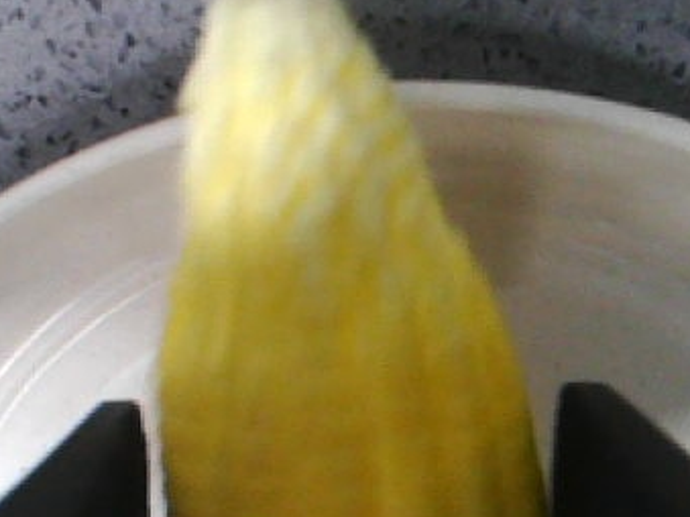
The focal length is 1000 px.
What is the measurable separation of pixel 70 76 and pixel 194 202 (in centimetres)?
4.9

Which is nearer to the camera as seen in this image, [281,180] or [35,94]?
[281,180]

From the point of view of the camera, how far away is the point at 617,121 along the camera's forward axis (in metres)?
0.12

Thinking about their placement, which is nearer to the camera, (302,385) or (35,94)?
(302,385)

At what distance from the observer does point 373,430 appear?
0.10 m

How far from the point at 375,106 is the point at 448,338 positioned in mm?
25

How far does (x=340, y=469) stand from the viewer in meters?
0.10

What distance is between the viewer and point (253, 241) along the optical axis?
104 millimetres

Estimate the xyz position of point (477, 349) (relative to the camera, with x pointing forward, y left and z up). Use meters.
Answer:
(0.106, -0.014, -0.010)

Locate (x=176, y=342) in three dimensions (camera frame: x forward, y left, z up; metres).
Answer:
(0.111, 0.018, -0.009)

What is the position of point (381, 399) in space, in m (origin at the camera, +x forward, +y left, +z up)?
(0.103, -0.004, -0.014)

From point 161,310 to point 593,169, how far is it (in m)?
0.06

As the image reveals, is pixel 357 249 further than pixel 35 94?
No

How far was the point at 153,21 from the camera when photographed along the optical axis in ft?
0.48

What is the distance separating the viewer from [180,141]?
0.13 meters

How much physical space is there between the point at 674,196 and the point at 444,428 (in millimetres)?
45

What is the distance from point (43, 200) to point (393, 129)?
0.05 meters

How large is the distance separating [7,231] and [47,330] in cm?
1.7

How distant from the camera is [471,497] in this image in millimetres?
106

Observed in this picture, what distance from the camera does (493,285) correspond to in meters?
0.14

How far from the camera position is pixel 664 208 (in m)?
0.13
